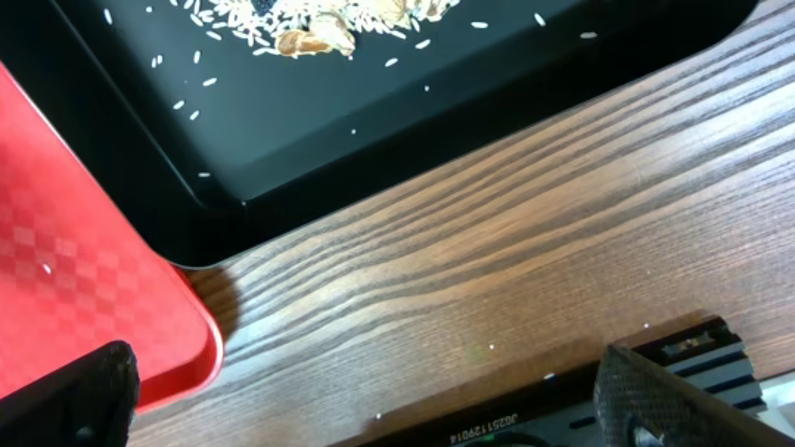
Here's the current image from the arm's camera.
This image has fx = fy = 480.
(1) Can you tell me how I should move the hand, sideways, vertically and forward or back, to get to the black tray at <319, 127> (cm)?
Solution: left by 2.4 cm, up by 0.2 cm, forward by 15.4 cm
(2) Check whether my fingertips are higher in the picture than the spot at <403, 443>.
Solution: yes
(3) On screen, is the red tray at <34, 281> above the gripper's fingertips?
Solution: yes
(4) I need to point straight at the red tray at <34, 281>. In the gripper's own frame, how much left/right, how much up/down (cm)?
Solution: left by 20.3 cm, down by 9.9 cm
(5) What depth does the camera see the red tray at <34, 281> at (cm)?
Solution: about 28.9 cm
